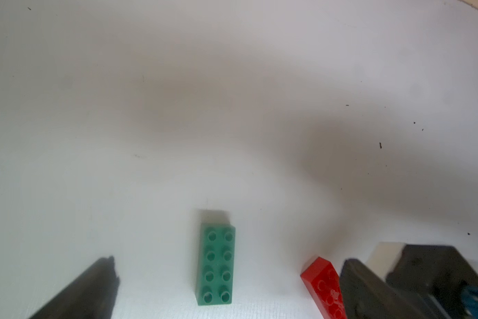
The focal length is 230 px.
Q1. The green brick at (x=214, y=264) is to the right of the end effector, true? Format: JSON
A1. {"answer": false}

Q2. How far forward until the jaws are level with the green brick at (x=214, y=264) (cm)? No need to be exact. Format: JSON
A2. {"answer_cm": 8}

